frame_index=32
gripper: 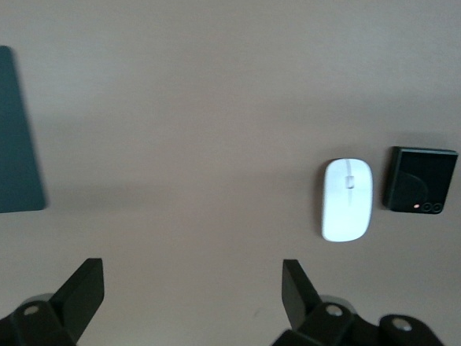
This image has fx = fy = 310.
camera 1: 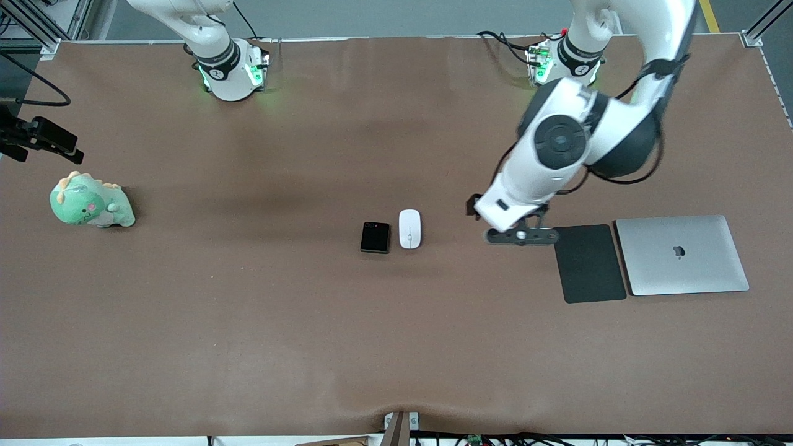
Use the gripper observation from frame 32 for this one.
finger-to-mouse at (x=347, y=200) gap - 27.5 centimetres
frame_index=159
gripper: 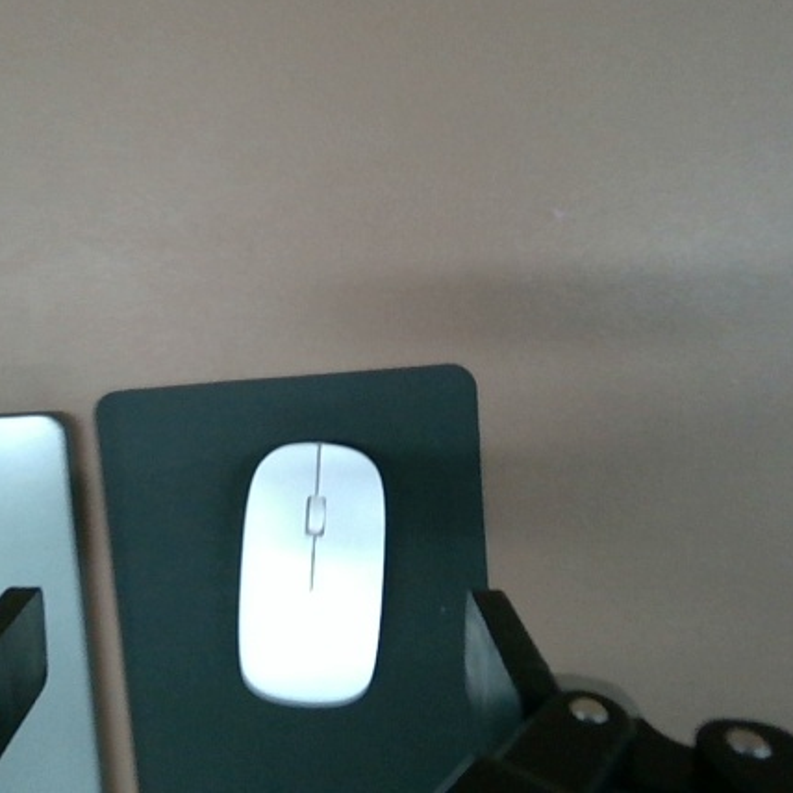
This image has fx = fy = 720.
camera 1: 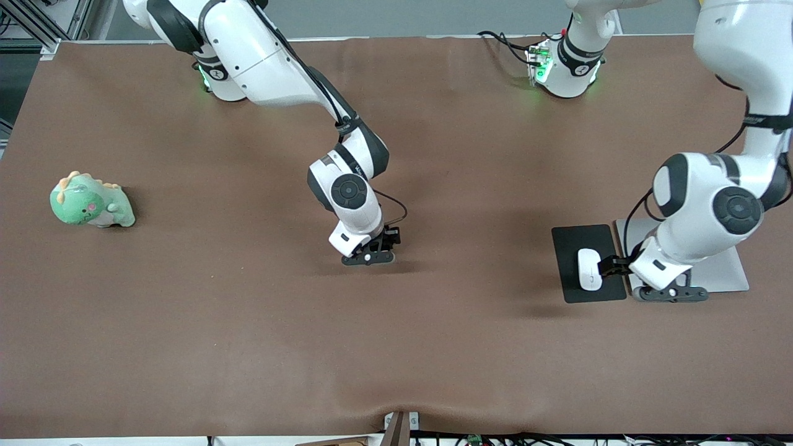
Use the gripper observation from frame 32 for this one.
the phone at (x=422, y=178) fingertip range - 35.3 centimetres
